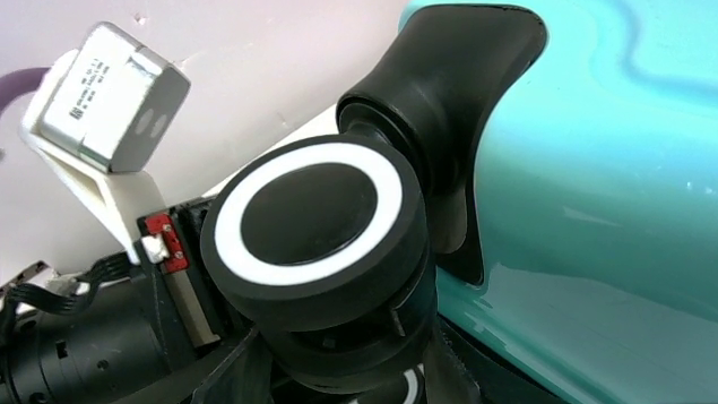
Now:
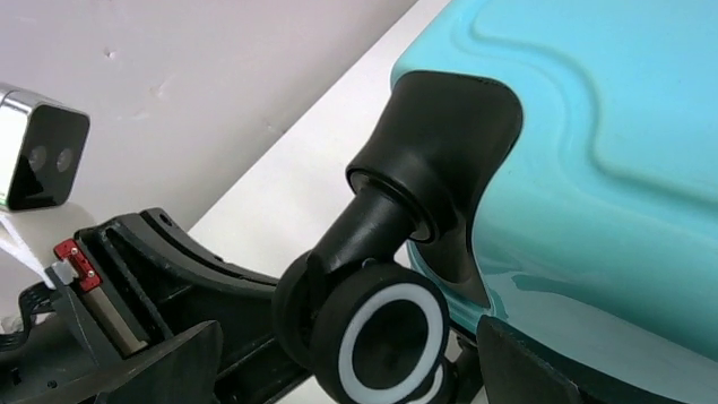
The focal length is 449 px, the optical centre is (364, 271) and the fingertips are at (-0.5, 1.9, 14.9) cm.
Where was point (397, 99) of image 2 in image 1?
[406, 32]
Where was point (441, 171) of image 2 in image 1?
[445, 106]
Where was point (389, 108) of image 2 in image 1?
[397, 41]
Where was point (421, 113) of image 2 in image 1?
[428, 43]
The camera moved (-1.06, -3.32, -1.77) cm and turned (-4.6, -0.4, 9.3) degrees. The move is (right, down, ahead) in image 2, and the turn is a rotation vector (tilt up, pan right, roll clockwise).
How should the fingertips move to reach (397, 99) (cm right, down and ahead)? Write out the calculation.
Same point in image 1: (406, 32)
Lens distortion: small
Without the rotation = (406, 32) rotated by (4.6, 0.4, -9.3) degrees = (367, -21)
Parallax in y = -21 − 99 = -120 px
Pixels from centre = -21 − 271 = -292 px
Depth = (focal length × move down − pixels from centre × move ahead) ÷ parallax = (449 × (-3.32) − (-292) × (-1.77)) ÷ (-120) = (-1490.68 − 516.84) ÷ (-120) = -2007.52 ÷ (-120) = 16.7 cm
Right of the camera = (x − centre x) × depth ÷ focal length = (397 − 364) × 16.7 ÷ 449 = 1.2 cm
Down from the camera = (y − centre y) × depth ÷ focal length = (99 − 271) × 16.7 ÷ 449 = -6.4 cm
Offset = (right, down, depth) − fingertips = (1.2, -6.4, 16.7) − (-0.5, 1.9, 14.9) = (1.7, -8.3, 1.8) cm
Between the fingers? no
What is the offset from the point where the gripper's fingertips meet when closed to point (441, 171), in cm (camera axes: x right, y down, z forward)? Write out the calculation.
Same point in image 1: (445, 106)
Lens distortion: small
Without the rotation = (445, 106) rotated by (4.6, 0.4, -9.3) degrees = (419, 52)
Parallax in y = 52 − 171 = -119 px
Pixels from centre = 52 − 271 = -219 px
Depth = (focal length × move down − pixels from centre × move ahead) ÷ parallax = (449 × (-3.32) − (-219) × (-1.77)) ÷ (-119) = (-1490.68 − 387.63) ÷ (-119) = -1878.31 ÷ (-119) = 15.8 cm
Right of the camera = (x − centre x) × depth ÷ focal length = (441 − 364) × 15.8 ÷ 449 = 2.7 cm
Down from the camera = (y − centre y) × depth ÷ focal length = (171 − 271) × 15.8 ÷ 449 = -3.5 cm
Offset = (right, down, depth) − fingertips = (2.7, -3.5, 15.8) − (-0.5, 1.9, 14.9) = (3.2, -5.4, 0.9) cm
Between the fingers? no
